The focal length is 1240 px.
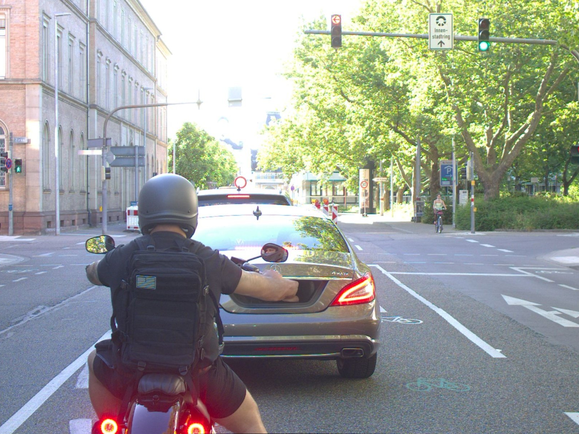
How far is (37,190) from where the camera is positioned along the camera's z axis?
48.3m

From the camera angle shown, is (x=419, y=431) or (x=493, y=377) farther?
(x=493, y=377)

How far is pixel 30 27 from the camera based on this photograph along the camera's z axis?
48.2 meters

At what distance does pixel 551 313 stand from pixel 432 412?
26.9ft

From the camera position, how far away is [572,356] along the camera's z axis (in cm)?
1201

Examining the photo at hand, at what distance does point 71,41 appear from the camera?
53.7 meters

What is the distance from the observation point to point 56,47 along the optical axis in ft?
166

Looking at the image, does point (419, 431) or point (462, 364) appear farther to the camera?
point (462, 364)

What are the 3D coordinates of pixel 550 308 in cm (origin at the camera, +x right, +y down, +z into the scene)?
(361, 126, 1718)

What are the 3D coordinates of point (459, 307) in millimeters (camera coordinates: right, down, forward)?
(2343, 1238, 17105)

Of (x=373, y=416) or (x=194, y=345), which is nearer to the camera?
(x=194, y=345)

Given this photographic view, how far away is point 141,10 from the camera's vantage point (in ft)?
247

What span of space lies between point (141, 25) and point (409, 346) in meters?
65.6

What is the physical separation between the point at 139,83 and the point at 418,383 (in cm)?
6597

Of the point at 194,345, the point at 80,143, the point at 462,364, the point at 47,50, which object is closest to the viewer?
the point at 194,345

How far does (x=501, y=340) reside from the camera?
13.4 metres

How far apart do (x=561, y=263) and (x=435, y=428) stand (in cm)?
2189

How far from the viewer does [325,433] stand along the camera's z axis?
7996mm

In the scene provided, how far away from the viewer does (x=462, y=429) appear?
8148 millimetres

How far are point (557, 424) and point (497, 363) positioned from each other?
9.97 feet

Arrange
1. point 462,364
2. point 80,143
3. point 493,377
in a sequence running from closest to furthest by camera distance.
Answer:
1. point 493,377
2. point 462,364
3. point 80,143

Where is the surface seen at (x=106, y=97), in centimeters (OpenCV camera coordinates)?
(-898, -582, 6067)

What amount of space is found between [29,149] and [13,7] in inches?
218
